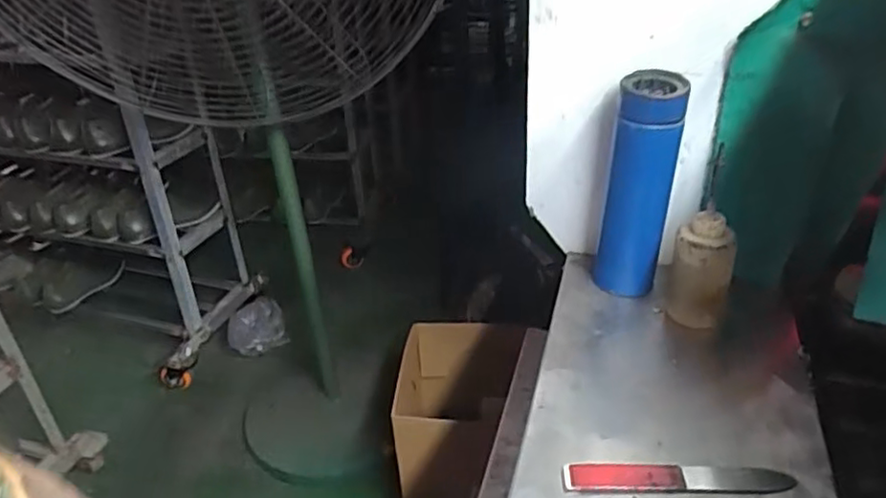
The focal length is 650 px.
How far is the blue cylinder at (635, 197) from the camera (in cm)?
66.6
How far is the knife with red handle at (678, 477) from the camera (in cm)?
49.1
